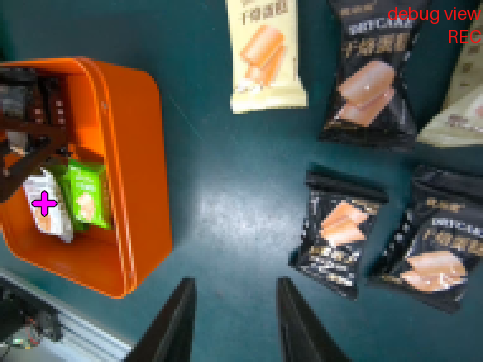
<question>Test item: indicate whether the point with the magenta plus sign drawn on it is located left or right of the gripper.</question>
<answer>Left</answer>
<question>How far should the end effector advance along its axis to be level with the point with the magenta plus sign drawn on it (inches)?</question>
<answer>5.1 inches</answer>
